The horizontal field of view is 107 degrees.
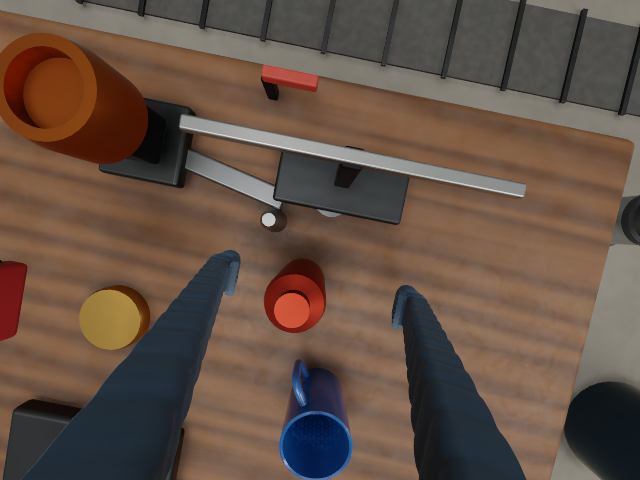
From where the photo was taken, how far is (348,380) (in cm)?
39.1

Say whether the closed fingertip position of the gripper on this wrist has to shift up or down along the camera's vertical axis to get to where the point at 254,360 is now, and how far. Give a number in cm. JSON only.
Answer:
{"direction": "down", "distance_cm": 13.9}

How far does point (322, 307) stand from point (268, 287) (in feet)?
0.21

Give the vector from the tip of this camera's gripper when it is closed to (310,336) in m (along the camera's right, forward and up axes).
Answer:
(-0.011, 0.091, -0.099)

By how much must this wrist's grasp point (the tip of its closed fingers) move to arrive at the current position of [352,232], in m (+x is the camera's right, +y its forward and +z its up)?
(0.056, 0.083, 0.069)

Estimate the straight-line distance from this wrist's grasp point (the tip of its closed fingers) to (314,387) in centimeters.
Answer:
15.5

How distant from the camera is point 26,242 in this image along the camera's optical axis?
38.1 centimetres

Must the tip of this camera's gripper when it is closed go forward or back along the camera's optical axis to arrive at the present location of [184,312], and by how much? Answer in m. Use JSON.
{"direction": "back", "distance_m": 0.177}

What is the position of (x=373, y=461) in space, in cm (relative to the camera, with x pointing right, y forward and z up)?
(8.9, 39.7, -36.9)

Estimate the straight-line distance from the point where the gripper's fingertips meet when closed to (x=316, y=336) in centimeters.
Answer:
13.4

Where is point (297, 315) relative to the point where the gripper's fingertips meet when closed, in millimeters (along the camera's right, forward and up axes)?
(-18, -55, -19)

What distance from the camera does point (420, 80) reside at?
1.17 meters

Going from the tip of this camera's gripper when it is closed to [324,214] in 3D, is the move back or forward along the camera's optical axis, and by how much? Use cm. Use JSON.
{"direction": "forward", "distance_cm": 7.2}

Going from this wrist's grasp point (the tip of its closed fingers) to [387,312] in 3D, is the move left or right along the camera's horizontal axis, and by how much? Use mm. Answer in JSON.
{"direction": "right", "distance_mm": 114}

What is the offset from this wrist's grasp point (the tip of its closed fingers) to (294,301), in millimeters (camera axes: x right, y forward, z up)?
(-21, -56, -5)

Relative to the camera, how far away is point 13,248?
38.2 cm

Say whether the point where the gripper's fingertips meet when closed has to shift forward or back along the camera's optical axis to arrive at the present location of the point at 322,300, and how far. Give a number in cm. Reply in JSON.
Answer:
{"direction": "back", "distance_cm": 3.4}

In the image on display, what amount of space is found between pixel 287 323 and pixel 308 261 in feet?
0.42

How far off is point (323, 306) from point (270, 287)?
0.06 meters

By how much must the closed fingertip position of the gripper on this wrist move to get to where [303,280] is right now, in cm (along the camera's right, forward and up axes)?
(-1.4, -3.7, 1.3)
